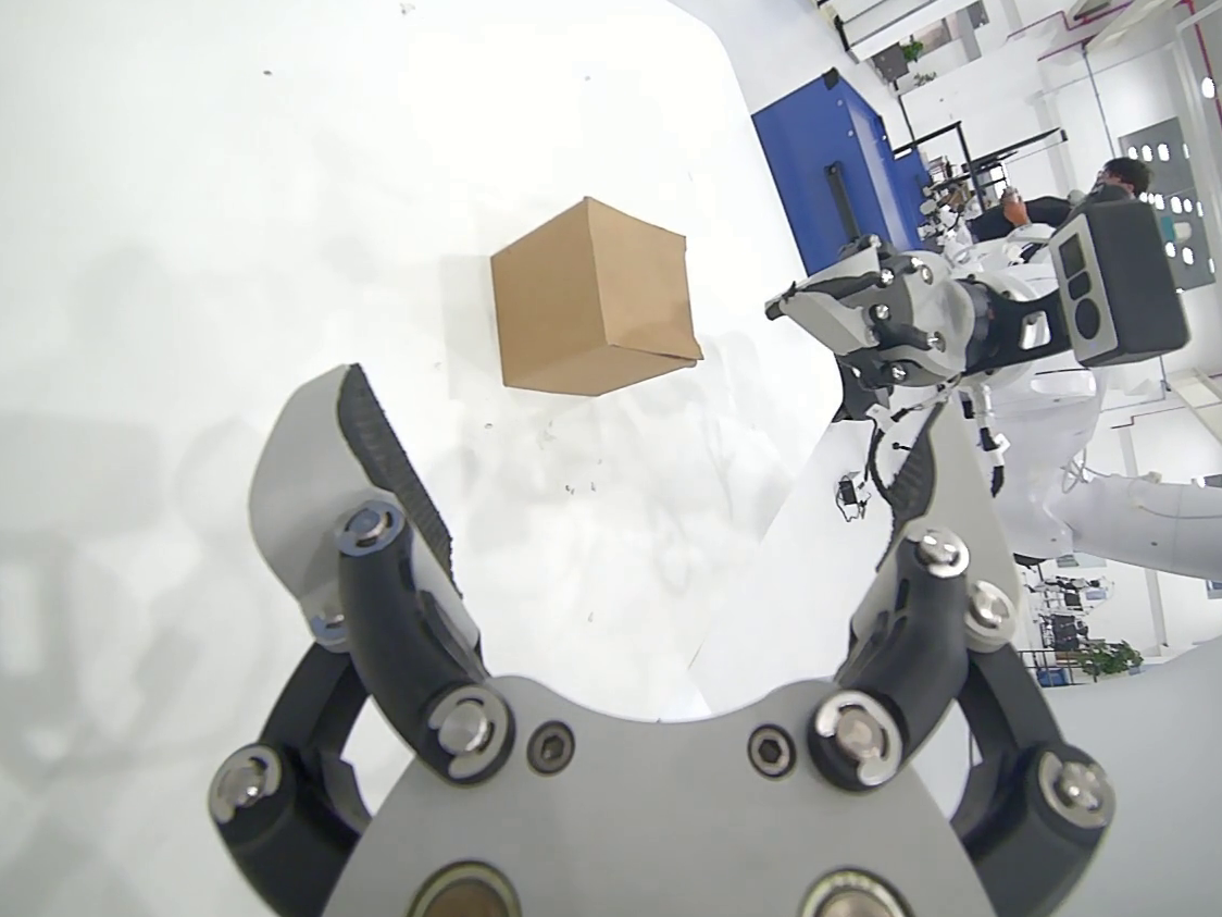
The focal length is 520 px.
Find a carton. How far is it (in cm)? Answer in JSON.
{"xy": [593, 299], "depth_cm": 25.5}
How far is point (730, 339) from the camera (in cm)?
54.6
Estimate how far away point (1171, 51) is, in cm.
516.2
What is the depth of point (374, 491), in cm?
7.8
